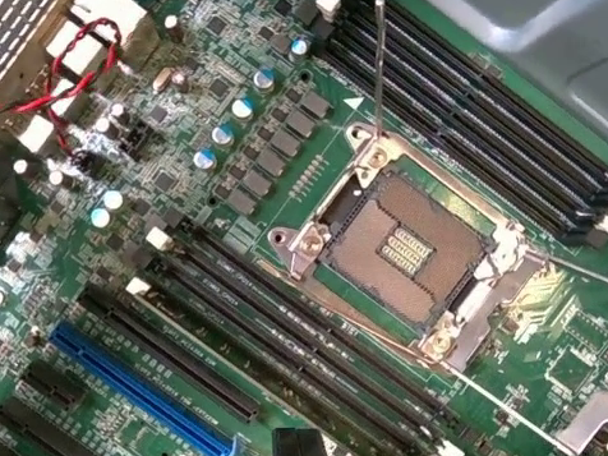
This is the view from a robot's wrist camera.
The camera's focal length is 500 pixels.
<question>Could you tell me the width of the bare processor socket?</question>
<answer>5.8cm.</answer>
